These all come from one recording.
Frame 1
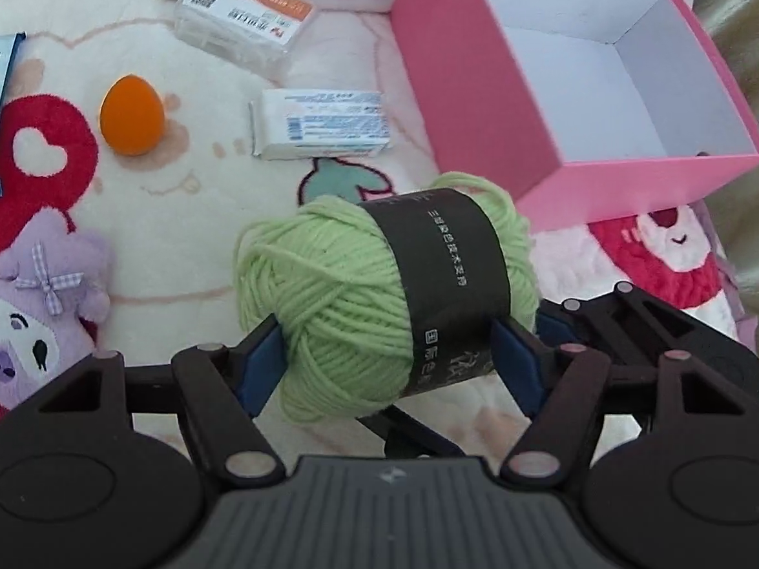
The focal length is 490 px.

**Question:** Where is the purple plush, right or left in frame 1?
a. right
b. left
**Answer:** b

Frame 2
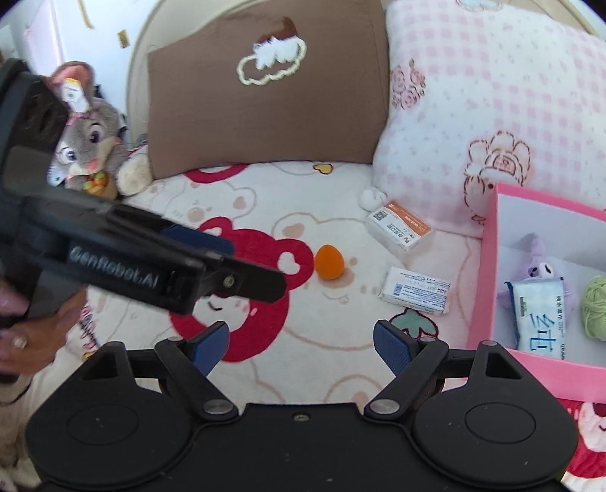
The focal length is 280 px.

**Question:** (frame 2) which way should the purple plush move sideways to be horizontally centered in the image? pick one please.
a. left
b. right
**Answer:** a

